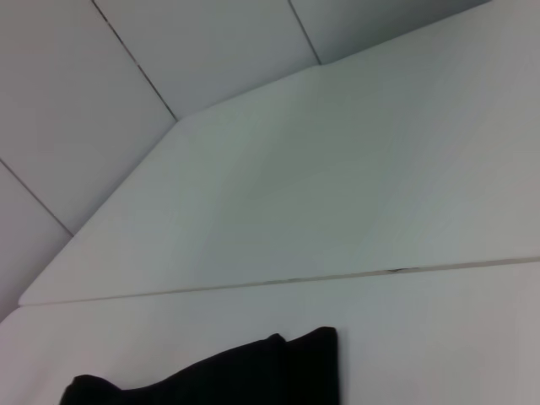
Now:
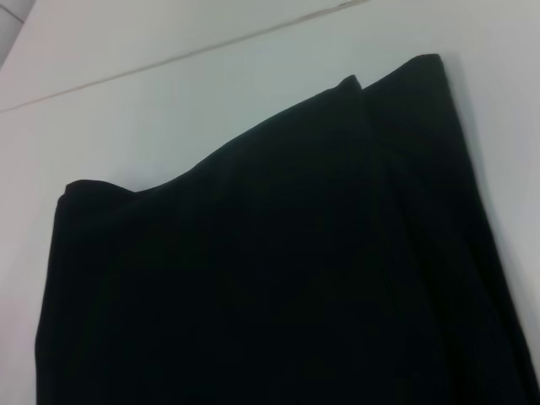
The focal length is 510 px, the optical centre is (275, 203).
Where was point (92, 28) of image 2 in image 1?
[124, 254]
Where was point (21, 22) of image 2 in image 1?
[71, 235]
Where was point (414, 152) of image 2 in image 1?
[306, 394]
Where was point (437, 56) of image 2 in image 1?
[334, 329]
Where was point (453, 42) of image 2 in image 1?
[346, 321]
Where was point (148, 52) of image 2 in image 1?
[159, 282]
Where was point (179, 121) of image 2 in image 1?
[165, 341]
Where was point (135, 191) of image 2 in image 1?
[122, 389]
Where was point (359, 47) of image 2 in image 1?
[294, 311]
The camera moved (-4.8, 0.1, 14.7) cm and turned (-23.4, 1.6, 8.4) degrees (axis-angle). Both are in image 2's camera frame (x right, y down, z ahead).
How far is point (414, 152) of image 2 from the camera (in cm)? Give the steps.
Match in image 1: (306, 394)
Lens distortion: small
With the camera's turn undone = (306, 394) rotated by (23.4, -1.6, -8.4) degrees = (301, 173)
Disparity in x = 301 - 414 = -113 px
Pixels from centre = 301 - 275 = 26 px
Depth = (focal length * move right - pixels from centre * move ahead) / disparity = (510 * (-4.8) - 26 * 14.7) / (-113) = (-2448 - 382.2) / (-113) = -2830.2 / (-113) = 25.0 cm
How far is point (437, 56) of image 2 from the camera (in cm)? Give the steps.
Match in image 1: (334, 329)
Lens distortion: small
With the camera's turn undone = (334, 329) rotated by (23.4, -1.6, -8.4) degrees = (321, 109)
Disparity in x = 321 - 437 = -116 px
Pixels from centre = 321 - 275 = 46 px
Depth = (focal length * move right - pixels from centre * move ahead) / disparity = (510 * (-4.8) - 46 * 14.7) / (-116) = (-2448 - 676.2) / (-116) = -3124.2 / (-116) = 26.9 cm
